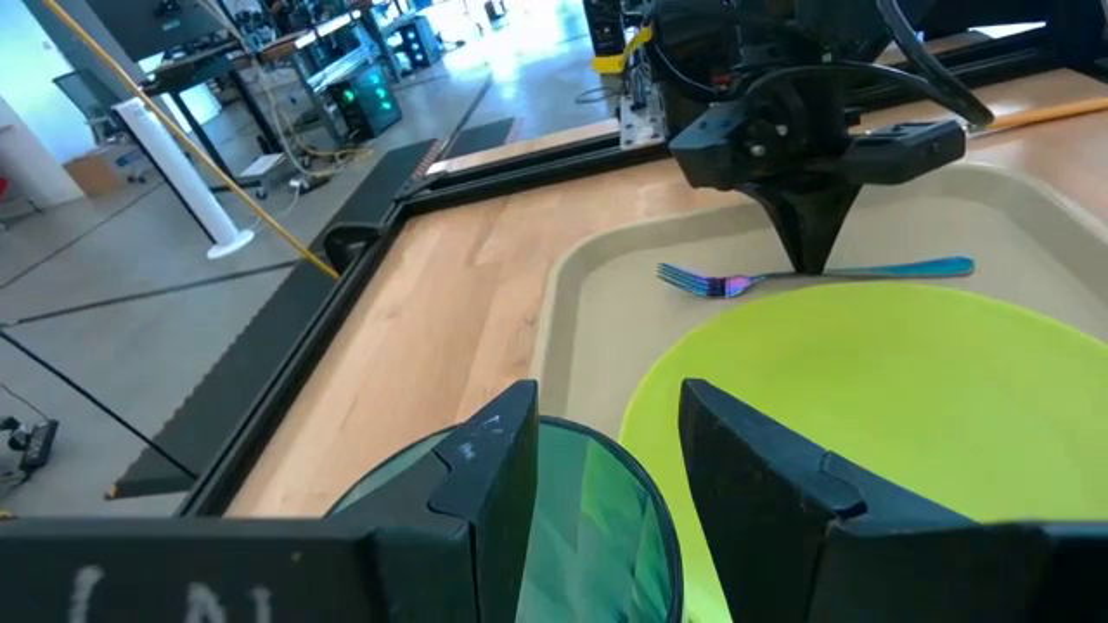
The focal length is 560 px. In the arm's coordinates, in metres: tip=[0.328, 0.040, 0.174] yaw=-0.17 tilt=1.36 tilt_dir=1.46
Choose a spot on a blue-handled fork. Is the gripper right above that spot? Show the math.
Blue-handled fork: at (918, 269)
Going straight down, the gripper lands: below the image
Offset right in the image ≈ 0.191 m
Offset up in the image ≈ 0.248 m
Image right, in the arm's axes = (cos(yaw), sin(yaw)) = (cos(-0.17), sin(-0.17)) = (0.986, -0.169)
Image up, in the arm's axes = (-sin(yaw), cos(yaw)) = (0.169, 0.986)
Move = offset right × image right + offset up × image up = 0.191 × (0.986, -0.169) + 0.248 × (0.169, 0.986) = (0.230, 0.212) m
New position = tip + move = (0.328, 0.040) + (0.230, 0.212) = (0.558, 0.252) m
Length of the move = √(0.230² + 0.212²) = 0.313 m
Lined up (within 0.02 m)? 0.313 ≥ 0.02, so no
